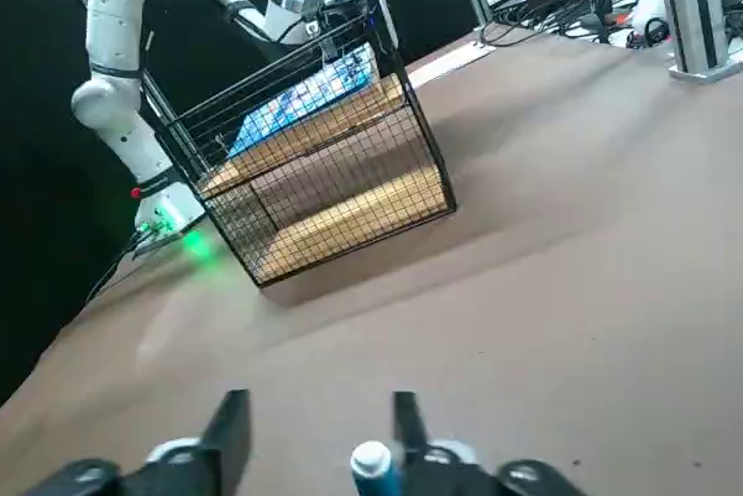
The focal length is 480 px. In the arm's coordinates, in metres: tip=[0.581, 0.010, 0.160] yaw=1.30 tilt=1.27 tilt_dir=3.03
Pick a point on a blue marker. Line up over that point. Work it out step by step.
Blue marker: at (372, 474)
Going straight down, the gripper lands at: (363, 467)
Gap right in the image ≈ 0.003 m
Gap up in the image ≈ -0.003 m
Image right, in the arm's axes = (cos(yaw), sin(yaw)) = (cos(1.30), sin(1.30)) = (0.267, 0.964)
Image up, in the arm's axes = (-sin(yaw), cos(yaw)) = (-0.964, 0.267)
Move = gap right × image right + gap up × image up = 0.003 × (0.267, 0.964) + (-0.003) × (-0.964, 0.267) = (0.004, 0.002) m
New position = tip + move = (0.581, 0.010) + (0.004, 0.002) = (0.585, 0.012) m
Distance to move = √(0.004² + 0.002²) = 0.004 m
Lined up to begin with (within 0.02 m)? 0.004 < 0.02, so yes
